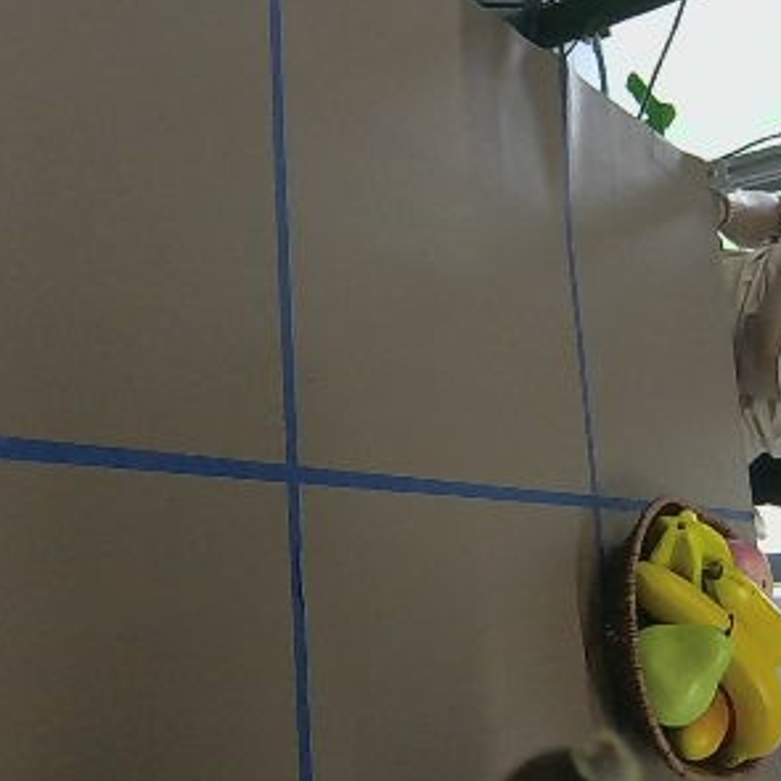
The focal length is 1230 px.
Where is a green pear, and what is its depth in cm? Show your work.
Pixel: (684, 657)
Endpoints: (685, 626), (685, 724)
Size in pixels = 724 - 626 = 98 px
True size ~ 7.4 cm
Distance from the camera = focal length * true size / size in pixels = 1230 * 7.4 / 98 = 92.9 cm
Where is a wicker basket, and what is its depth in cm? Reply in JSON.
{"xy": [620, 618], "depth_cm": 96.1}
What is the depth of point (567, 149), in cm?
109.8
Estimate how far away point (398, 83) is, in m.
0.872
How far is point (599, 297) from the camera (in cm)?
109.5
